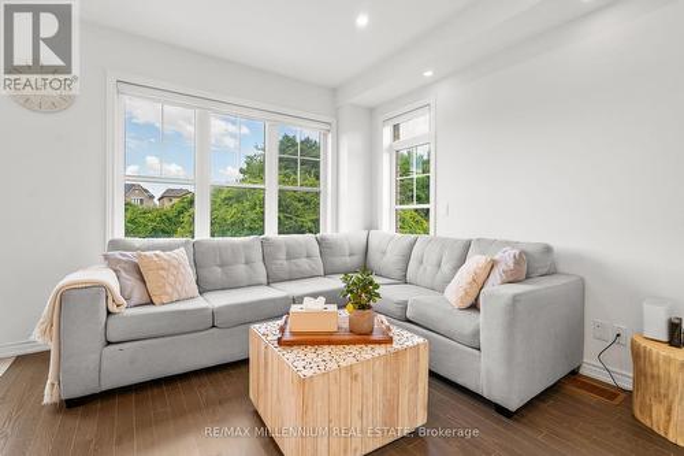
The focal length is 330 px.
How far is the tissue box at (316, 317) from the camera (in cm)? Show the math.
Opposite edges: (288, 318), (338, 318)
Real span: about 25.6 cm
Apparent span = 338 - 288 = 50 px
Distance = focal length * real span / apparent span = 330 * 25.6 / 50 = 169.0 cm
